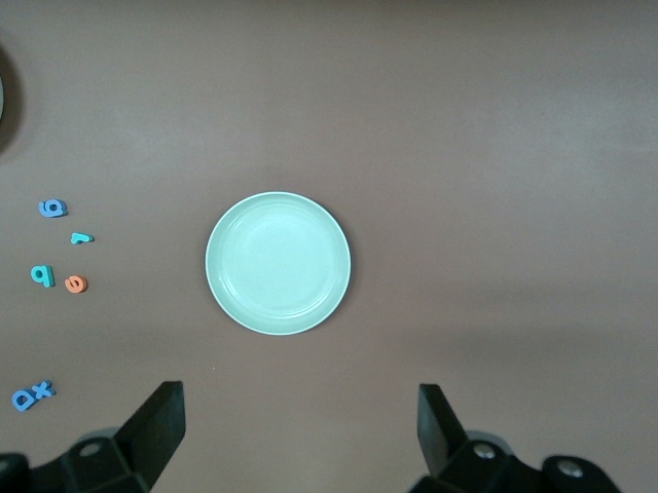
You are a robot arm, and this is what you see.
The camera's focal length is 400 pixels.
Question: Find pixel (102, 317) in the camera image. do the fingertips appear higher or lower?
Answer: lower

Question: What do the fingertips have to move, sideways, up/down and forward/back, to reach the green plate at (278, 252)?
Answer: 2.4 inches to the left, 0.3 inches up, 15.9 inches forward

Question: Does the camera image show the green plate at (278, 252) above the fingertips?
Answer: yes

